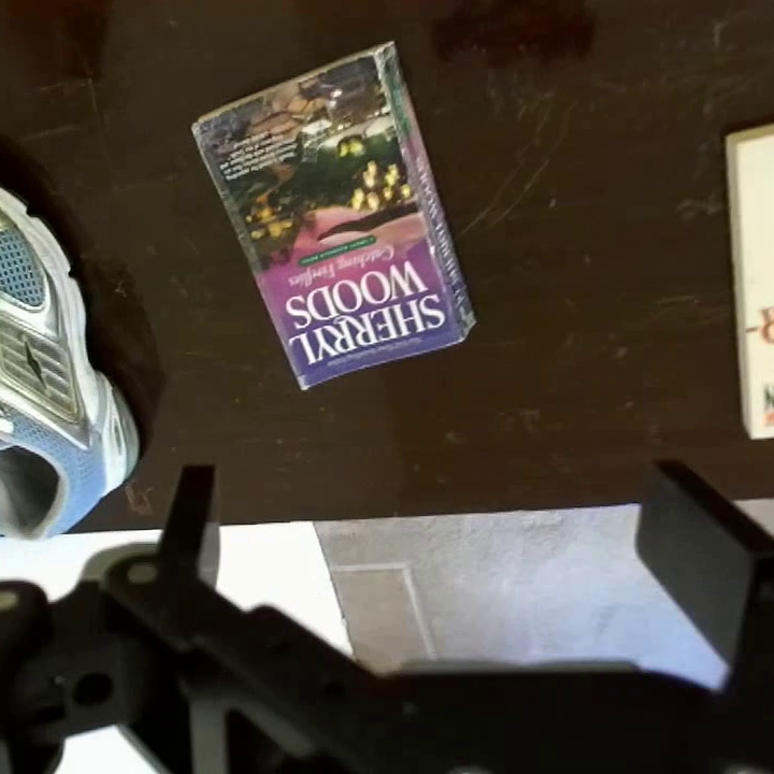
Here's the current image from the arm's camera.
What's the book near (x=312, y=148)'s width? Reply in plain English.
Side to side, the width of the book near (x=312, y=148) is about 11.3 cm.
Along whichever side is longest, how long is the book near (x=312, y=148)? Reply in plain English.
The actual length of the book near (x=312, y=148) is close to 17.1 cm.
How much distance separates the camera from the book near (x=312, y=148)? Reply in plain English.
The camera is separated from the book near (x=312, y=148) by 42.9 cm.
